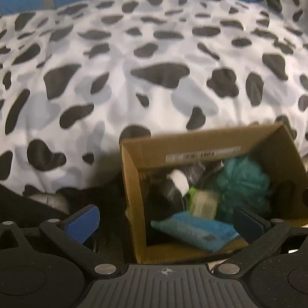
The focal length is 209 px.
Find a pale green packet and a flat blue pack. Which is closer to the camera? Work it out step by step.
Pale green packet: at (203, 203), depth ≈ 35.3 cm
Flat blue pack: at (193, 229), depth ≈ 26.6 cm
Comparison: 26.6 < 35.3
Closer: flat blue pack
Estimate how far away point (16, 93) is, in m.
0.317
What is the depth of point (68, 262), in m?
0.060
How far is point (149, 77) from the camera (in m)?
0.358
